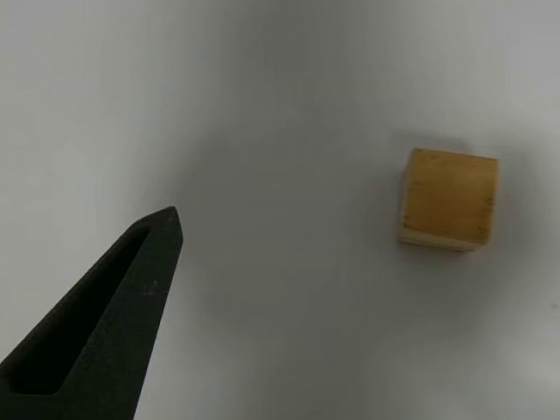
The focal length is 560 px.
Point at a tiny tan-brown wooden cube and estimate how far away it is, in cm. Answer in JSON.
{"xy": [447, 197], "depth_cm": 17.2}
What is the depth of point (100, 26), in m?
0.207
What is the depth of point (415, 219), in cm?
17.1
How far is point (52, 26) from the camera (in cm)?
20.6
